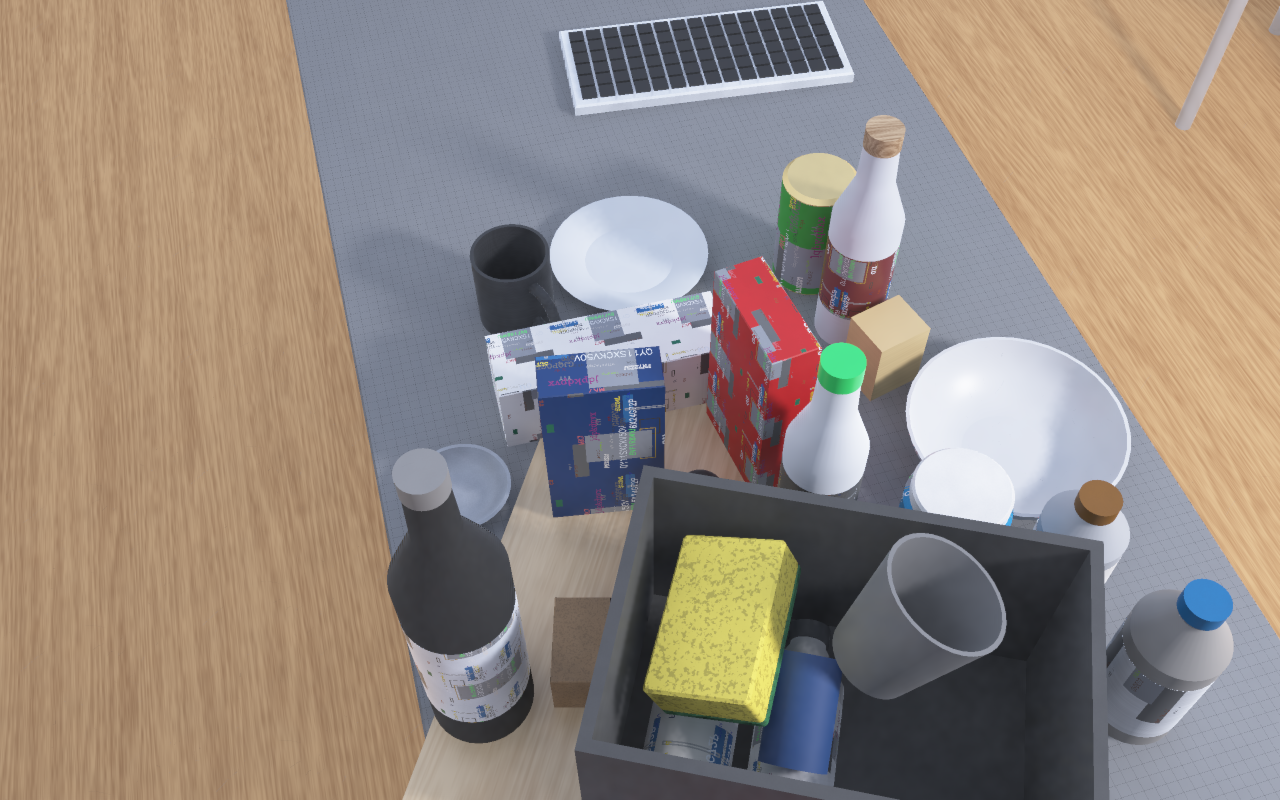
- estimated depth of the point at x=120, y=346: 1.99 m
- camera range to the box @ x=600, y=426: 0.90 m
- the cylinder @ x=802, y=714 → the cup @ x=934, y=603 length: 0.11 m
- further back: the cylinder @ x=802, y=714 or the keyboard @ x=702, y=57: The keyboard
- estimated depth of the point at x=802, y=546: 0.85 m
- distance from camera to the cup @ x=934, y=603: 0.79 m
